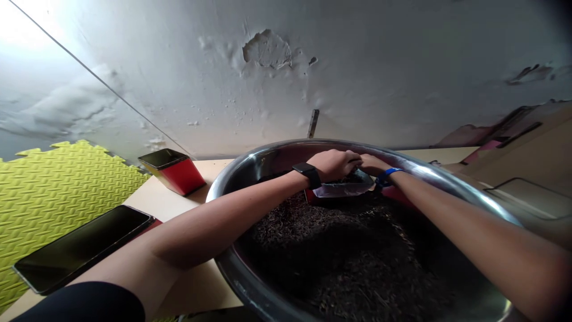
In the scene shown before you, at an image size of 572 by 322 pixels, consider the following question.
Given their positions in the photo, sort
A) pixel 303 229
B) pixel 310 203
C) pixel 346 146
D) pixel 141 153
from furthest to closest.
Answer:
1. pixel 141 153
2. pixel 346 146
3. pixel 310 203
4. pixel 303 229

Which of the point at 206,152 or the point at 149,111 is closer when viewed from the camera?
the point at 149,111

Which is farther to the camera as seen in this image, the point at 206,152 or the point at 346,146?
the point at 206,152

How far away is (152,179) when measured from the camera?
0.589 meters

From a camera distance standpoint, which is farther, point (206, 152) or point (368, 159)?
point (206, 152)

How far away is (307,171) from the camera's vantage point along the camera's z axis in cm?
24.8

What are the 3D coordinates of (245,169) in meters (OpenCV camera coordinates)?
(-0.098, 0.031, 0.398)

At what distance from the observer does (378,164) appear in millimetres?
312

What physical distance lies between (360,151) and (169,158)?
2.295ft

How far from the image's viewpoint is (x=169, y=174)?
0.418m

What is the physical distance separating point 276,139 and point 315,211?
46.1 centimetres

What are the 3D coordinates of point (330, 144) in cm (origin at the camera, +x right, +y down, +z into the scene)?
(19.4, -8.3, 53.0)

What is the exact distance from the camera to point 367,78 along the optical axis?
539 millimetres

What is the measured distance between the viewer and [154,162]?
49.8 cm

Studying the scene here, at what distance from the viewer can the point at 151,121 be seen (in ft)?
1.899

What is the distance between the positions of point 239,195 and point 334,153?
196mm

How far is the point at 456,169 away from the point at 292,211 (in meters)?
0.883

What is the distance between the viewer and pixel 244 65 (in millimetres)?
474

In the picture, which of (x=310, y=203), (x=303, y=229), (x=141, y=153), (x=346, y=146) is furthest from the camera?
(x=141, y=153)

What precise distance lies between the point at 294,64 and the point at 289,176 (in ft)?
1.782

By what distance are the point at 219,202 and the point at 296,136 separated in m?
0.576

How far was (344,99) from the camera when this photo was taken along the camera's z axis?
23.29 inches

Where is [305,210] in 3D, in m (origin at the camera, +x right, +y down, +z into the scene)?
(0.076, 0.197, 0.420)
